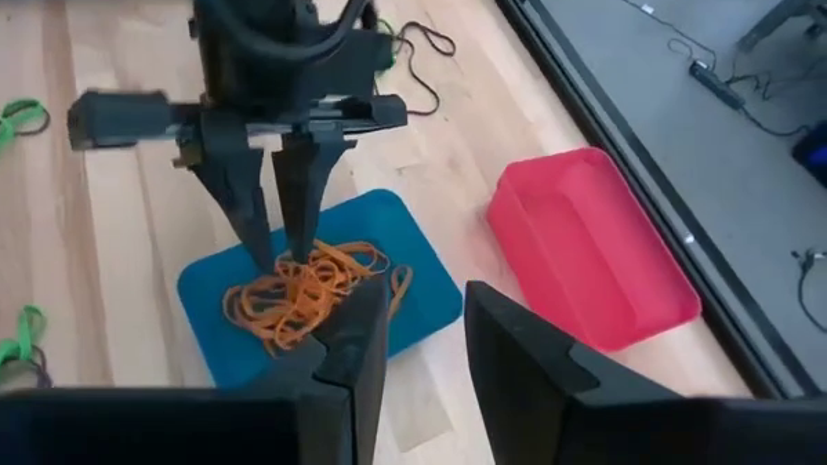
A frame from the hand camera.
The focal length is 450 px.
Measured against the blue basket @ <372, 218>, does the red basket @ <604, 284> sit left or right in the frame?
right
fingertips past the red basket @ <604, 284> after moving the gripper 26 in forward?
yes
